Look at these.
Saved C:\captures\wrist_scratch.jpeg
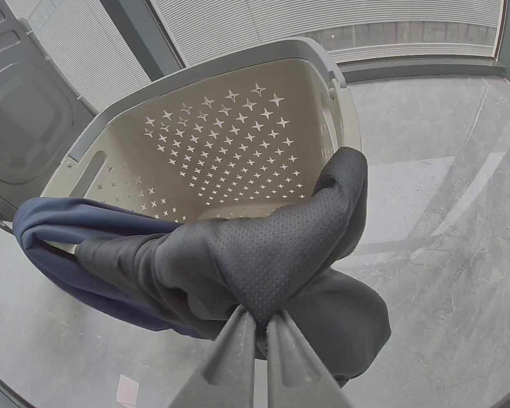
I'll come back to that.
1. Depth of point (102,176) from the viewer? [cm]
31.5 cm from the camera.
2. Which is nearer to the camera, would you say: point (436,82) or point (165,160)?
Point (165,160).
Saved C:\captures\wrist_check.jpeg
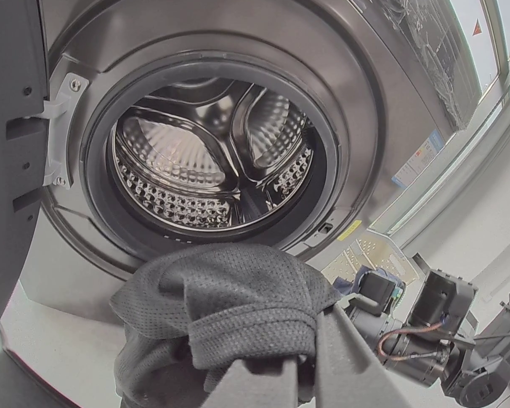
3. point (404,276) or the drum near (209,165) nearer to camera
the drum near (209,165)
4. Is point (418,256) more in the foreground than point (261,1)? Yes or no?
no
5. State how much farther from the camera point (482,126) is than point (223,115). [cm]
Point (482,126) is farther by 73.1 cm.
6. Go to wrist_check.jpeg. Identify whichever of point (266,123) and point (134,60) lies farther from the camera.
Looks like point (266,123).
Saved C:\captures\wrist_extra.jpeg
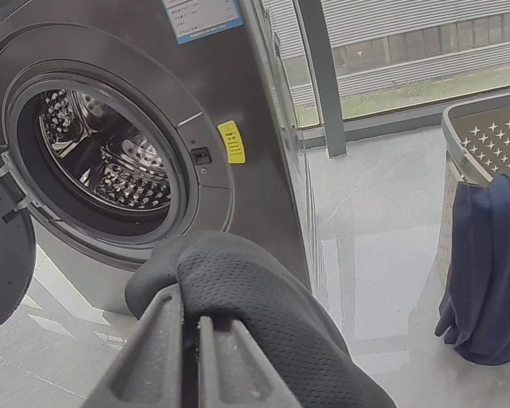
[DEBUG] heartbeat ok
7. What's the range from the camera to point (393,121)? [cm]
It's about 104.9 cm away.
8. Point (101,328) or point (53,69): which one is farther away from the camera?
Point (101,328), it's more distant.
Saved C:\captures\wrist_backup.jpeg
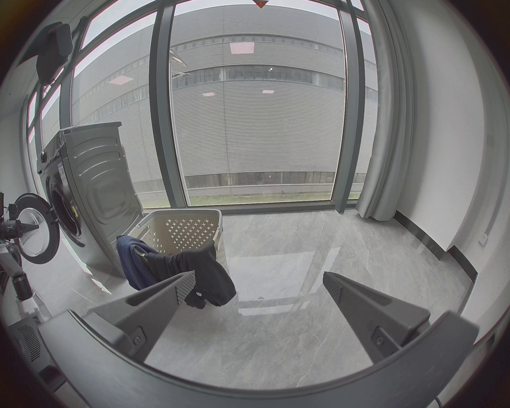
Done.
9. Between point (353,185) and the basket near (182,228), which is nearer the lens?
I'd say the basket near (182,228).
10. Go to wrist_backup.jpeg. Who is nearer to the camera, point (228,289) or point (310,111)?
The closer one is point (228,289).
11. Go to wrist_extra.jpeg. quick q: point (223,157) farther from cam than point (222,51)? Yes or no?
yes
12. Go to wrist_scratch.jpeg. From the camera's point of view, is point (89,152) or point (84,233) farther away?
It would be point (89,152).
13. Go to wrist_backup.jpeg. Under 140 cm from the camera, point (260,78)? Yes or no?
yes
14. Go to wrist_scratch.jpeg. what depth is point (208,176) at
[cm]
Point (208,176) sits about 44.6 cm away.
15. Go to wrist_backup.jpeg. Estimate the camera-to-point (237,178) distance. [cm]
Approximately 115.7 cm.
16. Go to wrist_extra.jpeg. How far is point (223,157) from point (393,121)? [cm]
Roughly 92.8 cm in a straight line.
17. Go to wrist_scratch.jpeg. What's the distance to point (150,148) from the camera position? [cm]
Around 37.8 cm.
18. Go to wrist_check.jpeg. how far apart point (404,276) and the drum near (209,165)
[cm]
It comes to 90.5 cm.
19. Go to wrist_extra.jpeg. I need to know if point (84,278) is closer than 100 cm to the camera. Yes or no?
yes
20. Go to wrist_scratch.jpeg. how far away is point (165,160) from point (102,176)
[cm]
Best guess: 13.1 cm.
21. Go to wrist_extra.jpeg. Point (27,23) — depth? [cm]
About 23.2 cm.
